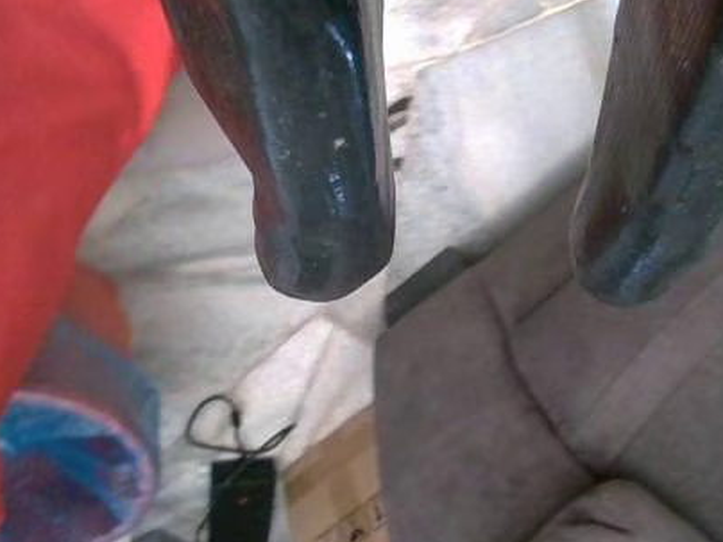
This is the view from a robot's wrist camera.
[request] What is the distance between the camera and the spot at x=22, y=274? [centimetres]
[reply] 44.1
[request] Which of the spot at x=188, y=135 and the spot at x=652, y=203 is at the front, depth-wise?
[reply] spot at x=652, y=203
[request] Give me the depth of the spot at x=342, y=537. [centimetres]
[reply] 102.1
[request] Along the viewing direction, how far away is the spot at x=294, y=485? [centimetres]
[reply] 114.5
